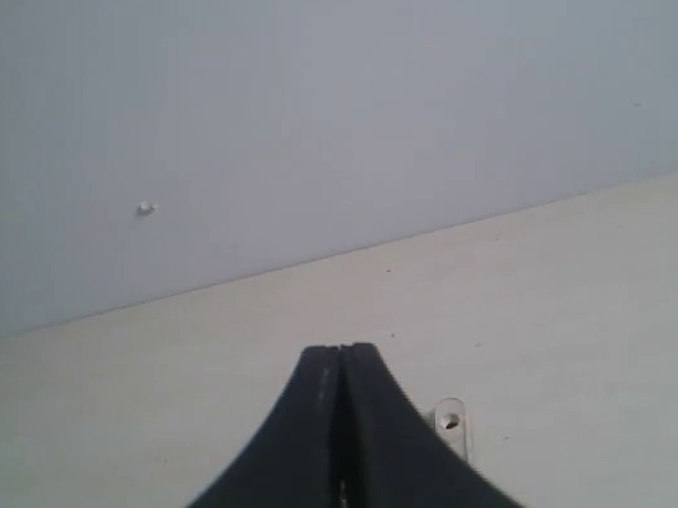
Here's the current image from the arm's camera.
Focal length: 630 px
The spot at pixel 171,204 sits 74.5 centimetres from the camera.
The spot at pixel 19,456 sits 62.6 centimetres from the camera.
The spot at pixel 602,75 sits 58.9 centimetres from the camera.
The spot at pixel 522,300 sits 54.6 centimetres from the camera.
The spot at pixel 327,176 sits 69.2 centimetres from the camera.
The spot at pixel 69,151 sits 72.6 centimetres from the camera.
